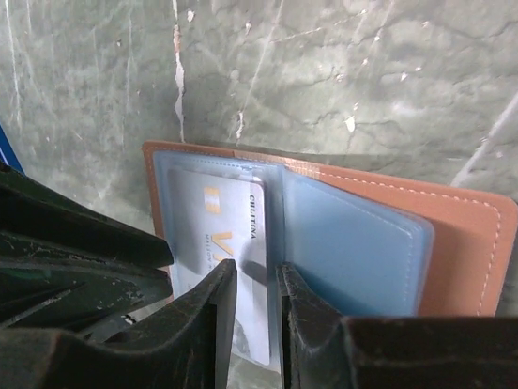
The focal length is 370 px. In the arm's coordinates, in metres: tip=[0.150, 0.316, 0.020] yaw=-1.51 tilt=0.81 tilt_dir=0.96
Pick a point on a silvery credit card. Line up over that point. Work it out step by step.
Silvery credit card: at (217, 220)
Spot straight below the gripper: (263, 264)
Gap right in the image ≈ -0.024 m
Gap up in the image ≈ 0.013 m
Image right, in the arm's axes = (cos(yaw), sin(yaw)) = (cos(-1.51), sin(-1.51)) = (0.061, -0.998)
Image up, in the arm's axes = (-sin(yaw), cos(yaw)) = (0.998, 0.061)
Move = gap right × image right + gap up × image up = -0.024 × (0.061, -0.998) + 0.013 × (0.998, 0.061) = (0.012, 0.025) m
Target = tip + move = (0.150, 0.316) + (0.012, 0.025) = (0.162, 0.341) m
Length of the move = √(0.012² + 0.025²) = 0.028 m
Lined up already (within 0.02 m)? 0.028 ≥ 0.02, so no
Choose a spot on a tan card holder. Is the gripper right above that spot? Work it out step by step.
Tan card holder: at (475, 223)
Spot straight below the gripper: (263, 264)
Gap right in the image ≈ 0.069 m
Gap up in the image ≈ 0.036 m
Image right, in the arm's axes = (cos(yaw), sin(yaw)) = (cos(-1.51), sin(-1.51)) = (0.061, -0.998)
Image up, in the arm's axes = (-sin(yaw), cos(yaw)) = (0.998, 0.061)
Move = gap right × image right + gap up × image up = 0.069 × (0.061, -0.998) + 0.036 × (0.998, 0.061) = (0.040, -0.067) m
Target = tip + move = (0.150, 0.316) + (0.040, -0.067) = (0.190, 0.249) m
Length of the move = √(0.040² + (-0.067)²) = 0.078 m
Lined up (within 0.02 m)? 0.078 ≥ 0.02, so no
